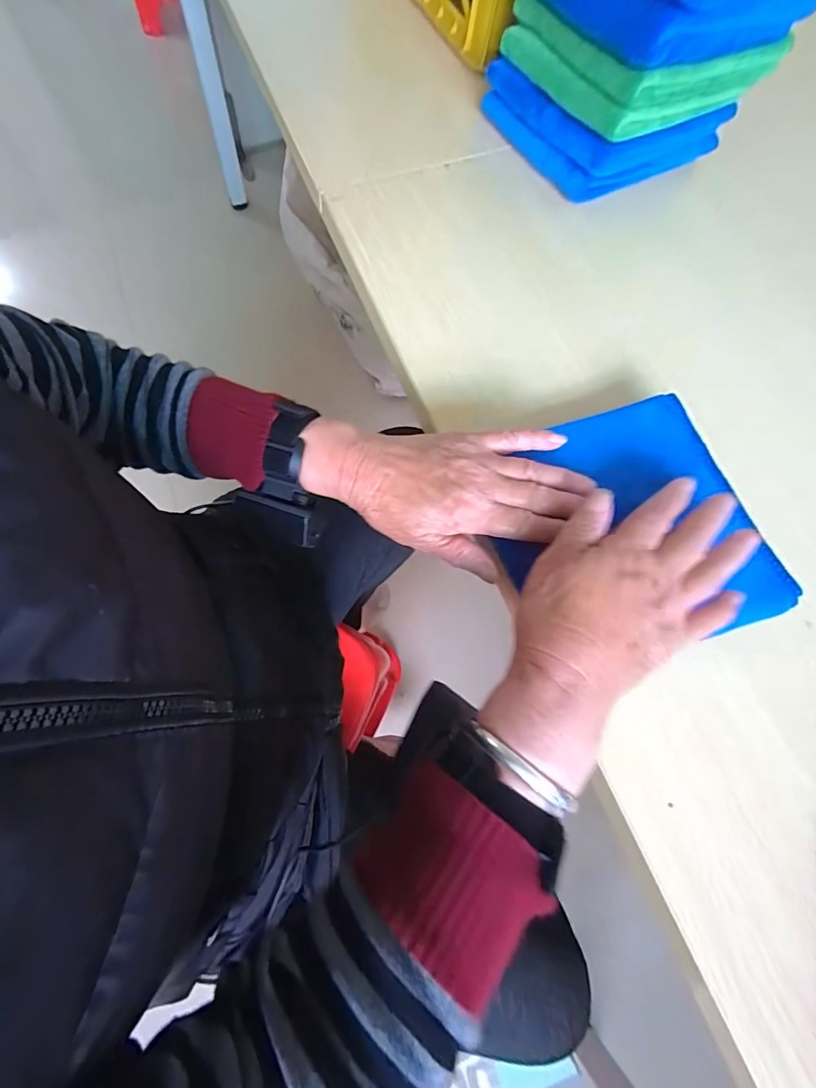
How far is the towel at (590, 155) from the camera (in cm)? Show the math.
Edge pixels: (482, 99), (717, 147)
Real span ≈ 24.1 cm
Span in the image = √((717 - 482)² + (147 - 99)²) = 240 px
Focal length ≈ 440 px
Depth = focal length × real span / span in the image = 440 × 24.1 / 240 = 44.2 cm
